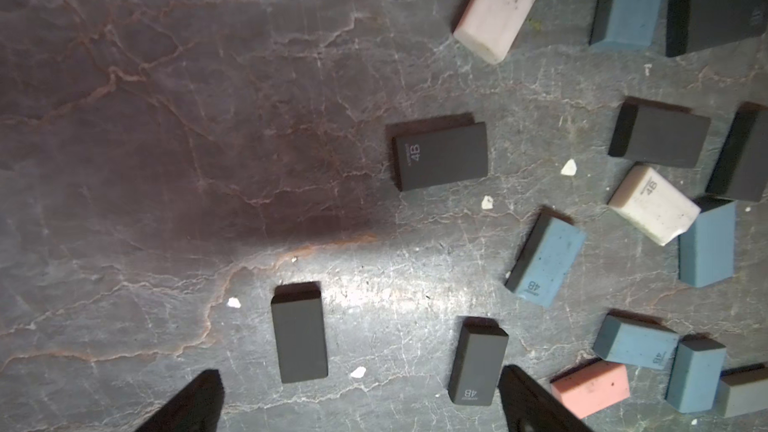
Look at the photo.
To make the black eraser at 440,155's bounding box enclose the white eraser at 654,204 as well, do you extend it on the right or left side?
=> right
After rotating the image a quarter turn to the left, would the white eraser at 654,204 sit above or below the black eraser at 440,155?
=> above
